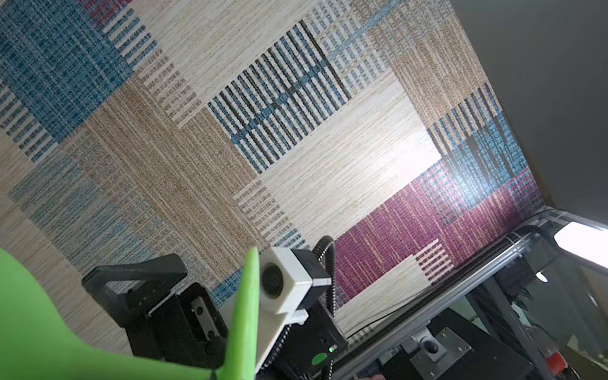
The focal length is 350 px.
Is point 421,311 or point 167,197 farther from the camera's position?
point 421,311

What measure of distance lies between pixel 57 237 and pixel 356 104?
2.049ft

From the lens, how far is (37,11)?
517mm

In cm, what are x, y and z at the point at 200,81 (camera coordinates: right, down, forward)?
(-18.9, -18.2, 61.0)

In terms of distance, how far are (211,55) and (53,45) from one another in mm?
275

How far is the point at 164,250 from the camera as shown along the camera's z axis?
666 mm

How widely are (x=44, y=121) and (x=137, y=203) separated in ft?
0.71

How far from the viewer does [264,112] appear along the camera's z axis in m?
0.65

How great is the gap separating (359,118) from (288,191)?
184mm

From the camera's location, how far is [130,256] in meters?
0.65

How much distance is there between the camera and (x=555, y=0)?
1851mm

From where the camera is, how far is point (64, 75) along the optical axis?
0.55m

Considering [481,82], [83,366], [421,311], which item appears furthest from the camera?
[421,311]

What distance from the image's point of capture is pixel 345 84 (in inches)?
26.62

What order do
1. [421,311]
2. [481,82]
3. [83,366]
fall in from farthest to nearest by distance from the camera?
[421,311], [481,82], [83,366]

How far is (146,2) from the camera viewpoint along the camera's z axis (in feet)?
1.84

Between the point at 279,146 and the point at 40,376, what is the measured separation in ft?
1.99

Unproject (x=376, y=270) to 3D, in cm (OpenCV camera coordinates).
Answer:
(14.3, 16.2, 79.8)

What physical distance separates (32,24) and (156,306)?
552mm

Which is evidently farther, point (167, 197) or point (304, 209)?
point (304, 209)

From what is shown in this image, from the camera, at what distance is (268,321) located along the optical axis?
0.787 ft

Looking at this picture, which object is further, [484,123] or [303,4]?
[484,123]

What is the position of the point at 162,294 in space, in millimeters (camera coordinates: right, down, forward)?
(-113, 78, 260)
